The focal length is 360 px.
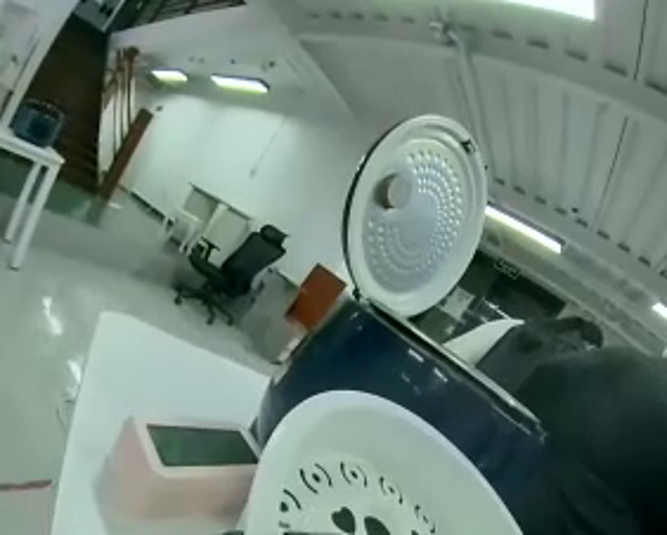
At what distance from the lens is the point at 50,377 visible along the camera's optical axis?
115.8 cm

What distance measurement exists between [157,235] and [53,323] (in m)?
2.36

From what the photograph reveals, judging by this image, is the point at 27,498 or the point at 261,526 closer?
the point at 261,526

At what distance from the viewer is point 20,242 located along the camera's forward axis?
1.70 m

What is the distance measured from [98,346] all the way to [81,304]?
6.607 feet

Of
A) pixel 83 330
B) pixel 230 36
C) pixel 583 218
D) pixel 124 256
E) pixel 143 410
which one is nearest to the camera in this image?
pixel 143 410

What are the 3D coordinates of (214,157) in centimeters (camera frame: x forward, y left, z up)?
(471.0, 155.0, 153.5)

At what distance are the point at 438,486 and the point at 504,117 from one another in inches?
133.48

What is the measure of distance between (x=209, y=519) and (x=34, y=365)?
4.887 ft

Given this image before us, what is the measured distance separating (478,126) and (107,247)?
3484mm

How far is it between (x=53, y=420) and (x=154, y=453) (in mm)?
1237

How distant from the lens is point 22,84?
9.820ft

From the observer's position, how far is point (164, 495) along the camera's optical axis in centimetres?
19.7

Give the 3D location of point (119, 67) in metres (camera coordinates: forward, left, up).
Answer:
(4.938, 3.173, 3.370)

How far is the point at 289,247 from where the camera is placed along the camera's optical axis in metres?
3.91

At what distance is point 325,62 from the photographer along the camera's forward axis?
11.635ft

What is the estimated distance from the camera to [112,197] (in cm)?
420.1

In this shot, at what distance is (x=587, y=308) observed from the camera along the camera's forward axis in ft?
13.73

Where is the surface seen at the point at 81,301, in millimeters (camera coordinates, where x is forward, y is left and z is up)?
(1926, 1587, -151)

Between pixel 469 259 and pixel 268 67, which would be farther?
pixel 268 67

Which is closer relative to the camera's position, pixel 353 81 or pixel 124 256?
pixel 124 256

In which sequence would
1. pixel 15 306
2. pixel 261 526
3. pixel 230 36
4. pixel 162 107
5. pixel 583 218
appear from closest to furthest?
pixel 261 526 < pixel 15 306 < pixel 583 218 < pixel 230 36 < pixel 162 107

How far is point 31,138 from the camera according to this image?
5.274ft
